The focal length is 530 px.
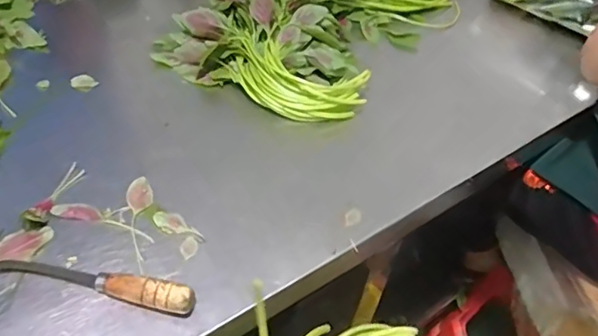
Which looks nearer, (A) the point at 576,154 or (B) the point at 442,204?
(B) the point at 442,204

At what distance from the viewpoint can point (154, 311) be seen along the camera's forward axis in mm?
499

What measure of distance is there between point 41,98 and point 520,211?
0.697 metres

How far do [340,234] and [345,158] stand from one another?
12.4 centimetres

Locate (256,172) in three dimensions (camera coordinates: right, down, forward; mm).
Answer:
(-52, 5, 633)

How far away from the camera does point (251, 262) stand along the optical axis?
55.1 cm

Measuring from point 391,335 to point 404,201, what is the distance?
0.213 meters

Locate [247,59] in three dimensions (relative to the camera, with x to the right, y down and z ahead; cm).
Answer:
(-7.3, -15.3, 73.6)

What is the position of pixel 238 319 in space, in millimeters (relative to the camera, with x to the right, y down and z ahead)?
(-59, 146, 509)

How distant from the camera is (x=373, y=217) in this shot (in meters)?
0.602

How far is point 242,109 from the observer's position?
71.1 centimetres

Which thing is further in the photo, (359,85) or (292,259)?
(359,85)

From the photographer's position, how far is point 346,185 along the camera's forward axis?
0.632 m

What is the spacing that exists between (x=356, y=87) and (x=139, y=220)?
1.104 feet

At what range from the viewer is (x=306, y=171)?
0.645 m

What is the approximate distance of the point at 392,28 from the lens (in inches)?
34.99

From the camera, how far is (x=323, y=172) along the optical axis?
2.120ft

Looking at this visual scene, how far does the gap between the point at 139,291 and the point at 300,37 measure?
0.431 m

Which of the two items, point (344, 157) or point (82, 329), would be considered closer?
point (82, 329)

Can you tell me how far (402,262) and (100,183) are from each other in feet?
2.481

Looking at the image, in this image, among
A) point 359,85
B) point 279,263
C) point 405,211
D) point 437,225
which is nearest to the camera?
point 279,263

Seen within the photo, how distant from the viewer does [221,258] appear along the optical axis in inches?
21.59

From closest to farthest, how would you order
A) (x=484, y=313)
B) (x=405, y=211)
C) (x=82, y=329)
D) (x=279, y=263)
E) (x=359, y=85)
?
(x=82, y=329)
(x=279, y=263)
(x=405, y=211)
(x=359, y=85)
(x=484, y=313)
